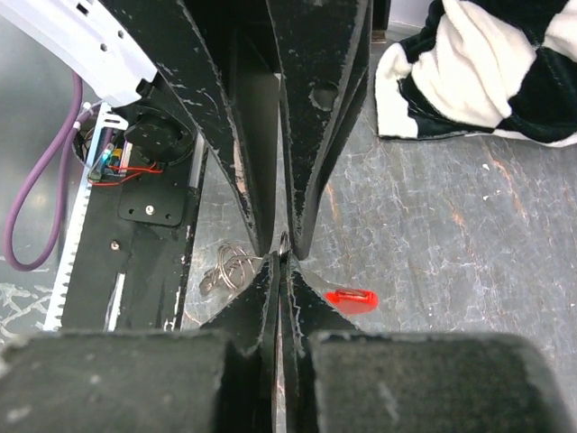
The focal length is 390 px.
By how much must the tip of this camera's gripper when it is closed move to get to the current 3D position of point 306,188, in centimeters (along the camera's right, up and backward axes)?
(0.9, 2.7, 1.6)

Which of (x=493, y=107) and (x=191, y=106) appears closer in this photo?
(x=191, y=106)

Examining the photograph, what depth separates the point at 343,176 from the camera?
49.9 centimetres

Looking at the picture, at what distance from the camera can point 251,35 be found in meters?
0.121

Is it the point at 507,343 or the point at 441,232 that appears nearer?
the point at 507,343

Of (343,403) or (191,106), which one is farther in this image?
(191,106)

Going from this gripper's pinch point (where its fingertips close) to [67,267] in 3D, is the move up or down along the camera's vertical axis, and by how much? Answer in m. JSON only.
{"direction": "down", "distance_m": 0.036}

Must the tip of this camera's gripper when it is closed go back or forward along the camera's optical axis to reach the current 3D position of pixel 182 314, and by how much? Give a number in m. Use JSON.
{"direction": "forward", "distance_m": 0.270}

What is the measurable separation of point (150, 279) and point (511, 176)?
499 millimetres

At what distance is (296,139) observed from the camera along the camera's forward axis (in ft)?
0.392

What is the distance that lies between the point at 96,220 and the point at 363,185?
31.9 cm

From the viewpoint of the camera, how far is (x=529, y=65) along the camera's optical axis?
43.5 centimetres

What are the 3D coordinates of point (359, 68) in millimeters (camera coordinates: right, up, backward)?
(23, 49, -129)

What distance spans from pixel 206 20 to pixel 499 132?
1.743 ft

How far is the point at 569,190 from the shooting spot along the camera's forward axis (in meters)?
0.563

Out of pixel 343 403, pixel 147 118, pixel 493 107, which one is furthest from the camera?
pixel 493 107

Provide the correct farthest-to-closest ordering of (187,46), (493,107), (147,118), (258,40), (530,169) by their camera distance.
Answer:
(530,169), (493,107), (147,118), (258,40), (187,46)

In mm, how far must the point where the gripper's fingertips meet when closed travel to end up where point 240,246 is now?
305

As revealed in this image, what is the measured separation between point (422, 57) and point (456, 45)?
0.057 meters

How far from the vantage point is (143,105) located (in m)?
0.325

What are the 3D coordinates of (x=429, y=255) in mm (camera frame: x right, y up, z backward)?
(178, -49, -492)

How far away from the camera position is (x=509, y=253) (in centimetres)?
51.6

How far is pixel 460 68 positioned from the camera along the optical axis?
1.546 feet

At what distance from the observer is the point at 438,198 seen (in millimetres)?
518

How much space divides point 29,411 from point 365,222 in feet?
1.552

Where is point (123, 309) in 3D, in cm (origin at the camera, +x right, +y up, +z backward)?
(-17.3, -9.8, -40.5)

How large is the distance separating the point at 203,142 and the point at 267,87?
0.342 metres
